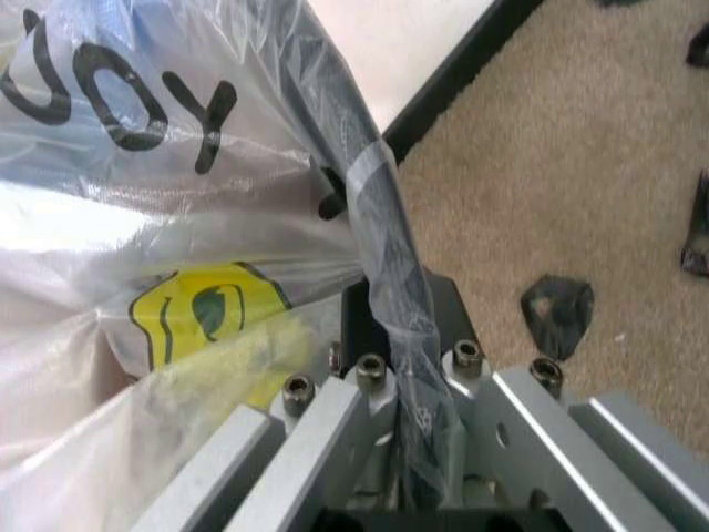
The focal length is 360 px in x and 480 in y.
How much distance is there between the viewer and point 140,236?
0.434ft

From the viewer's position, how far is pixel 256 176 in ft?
0.417

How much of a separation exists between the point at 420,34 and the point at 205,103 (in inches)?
14.33

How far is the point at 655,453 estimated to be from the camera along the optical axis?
0.198 feet

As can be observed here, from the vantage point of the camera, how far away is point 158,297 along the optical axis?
136mm

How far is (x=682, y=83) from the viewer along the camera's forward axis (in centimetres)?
34.6

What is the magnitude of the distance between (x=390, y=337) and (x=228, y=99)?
0.078m

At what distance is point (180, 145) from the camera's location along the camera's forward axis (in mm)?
123

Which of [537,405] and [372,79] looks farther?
[372,79]

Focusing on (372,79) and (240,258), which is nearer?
(240,258)

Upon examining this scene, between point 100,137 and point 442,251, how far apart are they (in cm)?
37.3

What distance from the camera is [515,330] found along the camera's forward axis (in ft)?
1.212

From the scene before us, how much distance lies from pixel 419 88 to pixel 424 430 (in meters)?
0.427

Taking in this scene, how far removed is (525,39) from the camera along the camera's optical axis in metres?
0.447

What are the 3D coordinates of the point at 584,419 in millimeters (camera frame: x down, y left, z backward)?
(23, -48, -73)

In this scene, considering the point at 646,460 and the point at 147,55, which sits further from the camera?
the point at 147,55

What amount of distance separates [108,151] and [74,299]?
5.0cm

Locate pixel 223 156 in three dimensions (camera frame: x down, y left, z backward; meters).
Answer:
(-0.030, 0.045, -0.125)

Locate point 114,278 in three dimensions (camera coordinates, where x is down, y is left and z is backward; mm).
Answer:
(3, 92, -138)

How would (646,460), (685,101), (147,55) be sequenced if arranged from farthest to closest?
(685,101) → (147,55) → (646,460)

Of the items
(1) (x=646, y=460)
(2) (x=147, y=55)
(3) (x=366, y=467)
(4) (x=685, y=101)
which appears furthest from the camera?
(4) (x=685, y=101)

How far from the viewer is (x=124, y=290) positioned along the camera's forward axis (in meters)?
0.140

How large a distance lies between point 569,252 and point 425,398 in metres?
0.346
